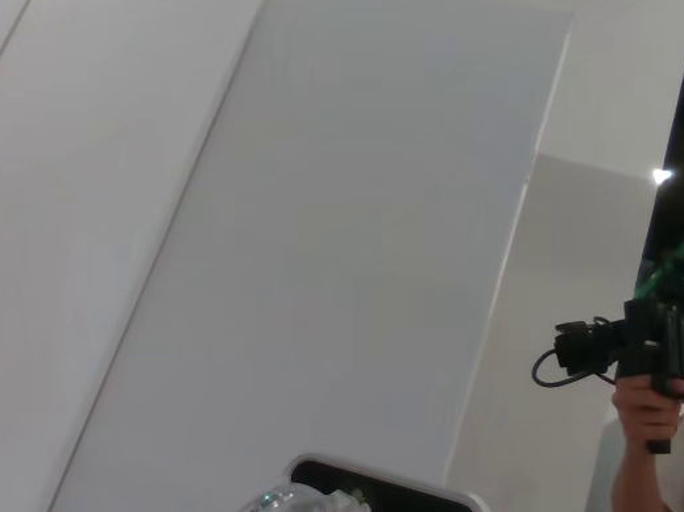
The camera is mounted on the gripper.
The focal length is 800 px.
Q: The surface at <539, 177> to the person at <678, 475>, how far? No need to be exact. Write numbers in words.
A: one hundred twenty-three centimetres
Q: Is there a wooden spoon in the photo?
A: No, there is no wooden spoon in the photo.
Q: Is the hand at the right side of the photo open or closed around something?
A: The hand is closed around a black handheld device.
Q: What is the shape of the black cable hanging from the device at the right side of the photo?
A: The black cable forms a curved loop.
